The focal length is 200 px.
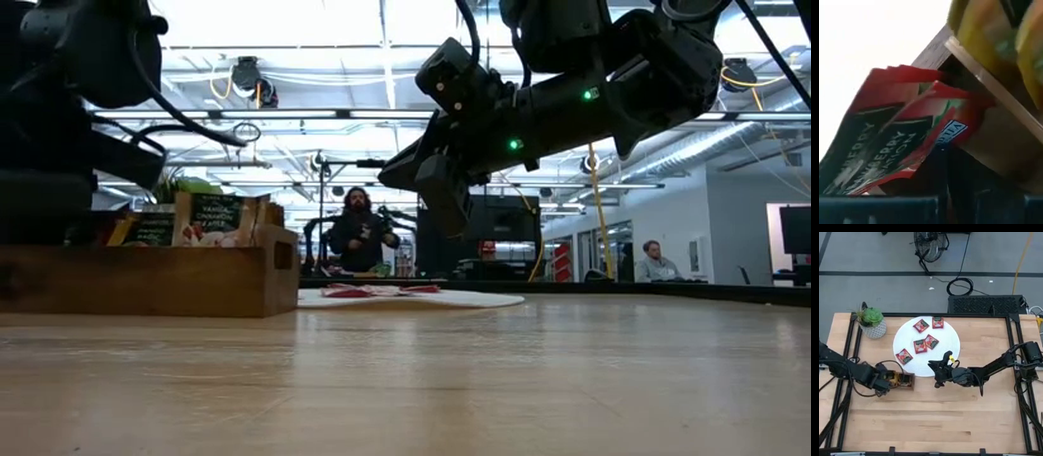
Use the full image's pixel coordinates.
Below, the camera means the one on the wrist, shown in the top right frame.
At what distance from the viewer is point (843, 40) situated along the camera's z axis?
117 millimetres

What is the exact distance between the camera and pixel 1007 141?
4.44 inches

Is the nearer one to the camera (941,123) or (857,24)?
(941,123)

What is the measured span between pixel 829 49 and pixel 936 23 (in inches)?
2.65

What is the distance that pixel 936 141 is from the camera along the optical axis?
0.311ft

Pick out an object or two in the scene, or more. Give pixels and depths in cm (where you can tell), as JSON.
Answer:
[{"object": "thin wooden divider", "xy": [1017, 115]}, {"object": "dark label", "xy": [905, 140], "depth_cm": 8.0}]

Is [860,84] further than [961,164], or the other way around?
[860,84]

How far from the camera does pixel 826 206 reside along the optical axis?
0.03 metres

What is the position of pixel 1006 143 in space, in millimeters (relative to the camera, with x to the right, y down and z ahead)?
(42, 18, 113)

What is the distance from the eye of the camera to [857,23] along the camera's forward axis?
0.367 feet

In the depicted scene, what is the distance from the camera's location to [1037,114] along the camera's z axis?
4.10 inches

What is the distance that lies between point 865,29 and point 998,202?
108 mm

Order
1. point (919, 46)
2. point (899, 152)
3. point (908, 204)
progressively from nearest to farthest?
point (908, 204)
point (899, 152)
point (919, 46)

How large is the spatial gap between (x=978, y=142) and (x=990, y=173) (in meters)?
0.05

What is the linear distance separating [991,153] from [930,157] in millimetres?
47

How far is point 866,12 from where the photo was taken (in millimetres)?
109

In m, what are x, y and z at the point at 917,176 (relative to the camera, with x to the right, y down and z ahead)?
(-0.005, 0.022, 0.068)

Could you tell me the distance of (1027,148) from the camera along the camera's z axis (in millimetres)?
111
